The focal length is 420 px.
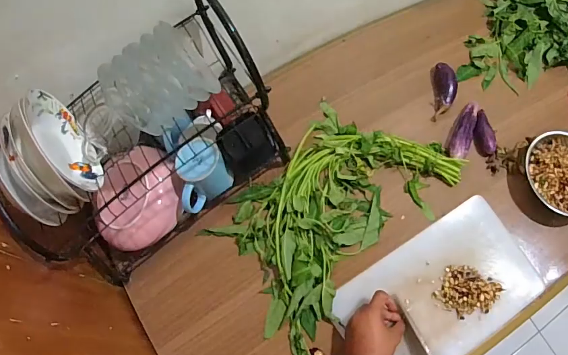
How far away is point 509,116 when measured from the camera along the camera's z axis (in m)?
0.787

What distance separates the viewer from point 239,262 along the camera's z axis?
2.535ft

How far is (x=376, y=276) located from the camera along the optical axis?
0.707m

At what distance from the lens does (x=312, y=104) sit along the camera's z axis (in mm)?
881

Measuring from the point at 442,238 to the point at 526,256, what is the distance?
16.9 cm

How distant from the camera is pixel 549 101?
785mm

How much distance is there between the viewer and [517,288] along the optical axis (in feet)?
2.121

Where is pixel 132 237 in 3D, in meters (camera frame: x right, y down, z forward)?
(-0.288, 0.097, 0.738)

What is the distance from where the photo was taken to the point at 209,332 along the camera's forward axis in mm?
730

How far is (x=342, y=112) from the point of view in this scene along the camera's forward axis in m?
0.857

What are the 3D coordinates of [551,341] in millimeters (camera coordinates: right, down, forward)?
(964, 584, 1190)

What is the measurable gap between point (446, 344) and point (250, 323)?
0.359 m

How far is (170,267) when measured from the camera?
2.625 feet

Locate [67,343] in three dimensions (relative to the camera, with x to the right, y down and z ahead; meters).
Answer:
(-0.342, 0.219, 0.529)
